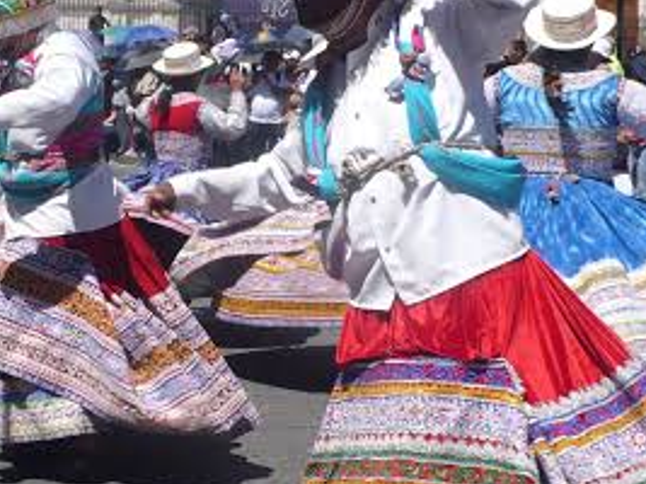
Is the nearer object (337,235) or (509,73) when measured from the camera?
(337,235)

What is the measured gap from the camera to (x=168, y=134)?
12.6m

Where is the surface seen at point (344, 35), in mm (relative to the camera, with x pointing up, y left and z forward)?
(532, -55, 4983)

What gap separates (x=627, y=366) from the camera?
4758mm

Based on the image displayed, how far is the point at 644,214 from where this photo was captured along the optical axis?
7920 mm

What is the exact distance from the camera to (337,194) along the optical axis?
197 inches

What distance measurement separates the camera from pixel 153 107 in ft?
41.4

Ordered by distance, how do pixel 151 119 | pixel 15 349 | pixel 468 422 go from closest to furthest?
pixel 468 422
pixel 15 349
pixel 151 119

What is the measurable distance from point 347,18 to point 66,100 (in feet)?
7.48

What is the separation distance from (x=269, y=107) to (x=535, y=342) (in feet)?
48.8

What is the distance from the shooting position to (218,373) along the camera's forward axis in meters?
7.41

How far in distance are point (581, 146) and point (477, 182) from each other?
322 cm

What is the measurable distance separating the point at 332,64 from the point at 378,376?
0.89m

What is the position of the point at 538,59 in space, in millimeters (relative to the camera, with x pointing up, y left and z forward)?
(770, -906, 8226)

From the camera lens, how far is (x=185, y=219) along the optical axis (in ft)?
34.6

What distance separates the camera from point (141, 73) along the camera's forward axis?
86.7 feet

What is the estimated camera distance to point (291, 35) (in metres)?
22.3

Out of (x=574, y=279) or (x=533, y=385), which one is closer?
(x=533, y=385)

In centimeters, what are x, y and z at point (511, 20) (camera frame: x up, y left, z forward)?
(55, -47, 485)

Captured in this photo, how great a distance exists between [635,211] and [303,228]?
2379 millimetres

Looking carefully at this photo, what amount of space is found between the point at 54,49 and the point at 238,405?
5.01 ft

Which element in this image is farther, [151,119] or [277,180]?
[151,119]

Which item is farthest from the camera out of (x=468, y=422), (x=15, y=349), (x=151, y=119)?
(x=151, y=119)
